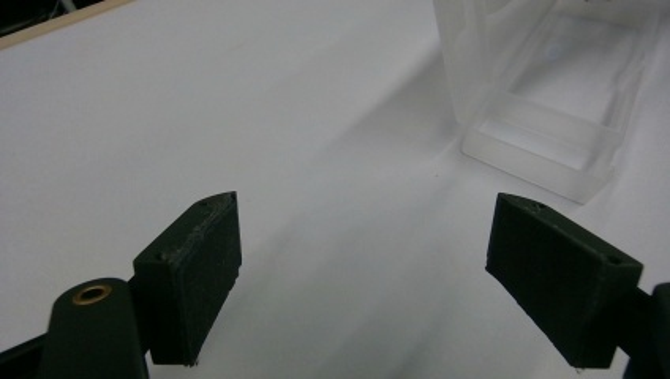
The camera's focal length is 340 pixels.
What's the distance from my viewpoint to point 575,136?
Its depth is about 21.0 centimetres.
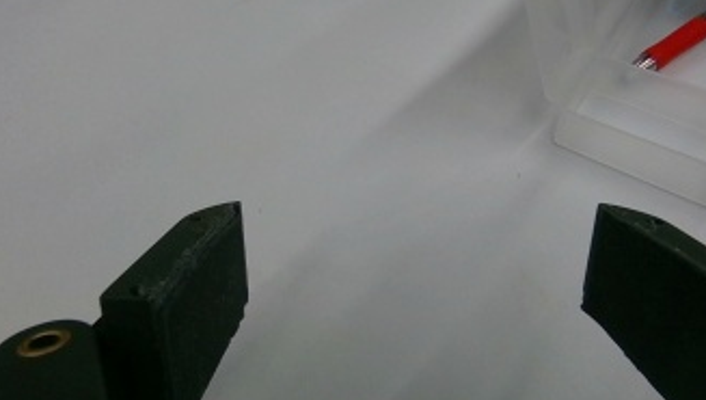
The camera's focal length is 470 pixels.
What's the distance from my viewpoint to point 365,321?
Its depth is about 16.0 centimetres.
